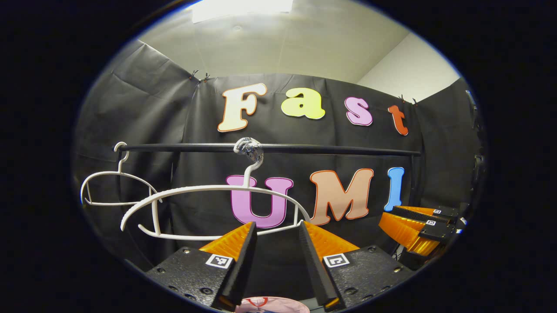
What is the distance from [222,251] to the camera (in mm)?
83

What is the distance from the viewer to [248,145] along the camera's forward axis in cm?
21.0

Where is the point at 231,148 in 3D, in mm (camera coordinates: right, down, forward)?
(-74, -17, 211)

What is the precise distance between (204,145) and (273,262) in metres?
0.663

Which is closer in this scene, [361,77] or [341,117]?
[341,117]

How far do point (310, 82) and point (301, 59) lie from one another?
3.736 feet

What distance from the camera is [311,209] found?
561mm

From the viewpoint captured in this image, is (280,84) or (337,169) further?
(280,84)

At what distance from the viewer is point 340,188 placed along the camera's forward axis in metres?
0.562

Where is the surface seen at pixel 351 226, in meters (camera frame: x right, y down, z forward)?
(0.368, 0.389, 0.544)

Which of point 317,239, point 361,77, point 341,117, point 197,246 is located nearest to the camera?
point 317,239

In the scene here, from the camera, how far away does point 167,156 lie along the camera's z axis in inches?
21.86

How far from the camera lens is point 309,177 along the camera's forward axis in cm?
59.2

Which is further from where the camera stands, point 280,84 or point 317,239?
point 280,84

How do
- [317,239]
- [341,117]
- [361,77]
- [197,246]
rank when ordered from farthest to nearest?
[361,77] > [341,117] > [197,246] > [317,239]

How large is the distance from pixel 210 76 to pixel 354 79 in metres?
1.933

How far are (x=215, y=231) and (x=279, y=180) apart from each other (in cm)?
42.2

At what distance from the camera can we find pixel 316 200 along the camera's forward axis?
21.87 inches

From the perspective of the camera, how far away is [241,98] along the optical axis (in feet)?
2.314

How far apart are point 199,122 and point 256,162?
2.250 ft

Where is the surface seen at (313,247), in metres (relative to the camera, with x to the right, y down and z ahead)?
(0.028, 0.079, 0.085)

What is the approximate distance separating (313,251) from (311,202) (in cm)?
52.3

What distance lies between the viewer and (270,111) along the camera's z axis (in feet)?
2.239
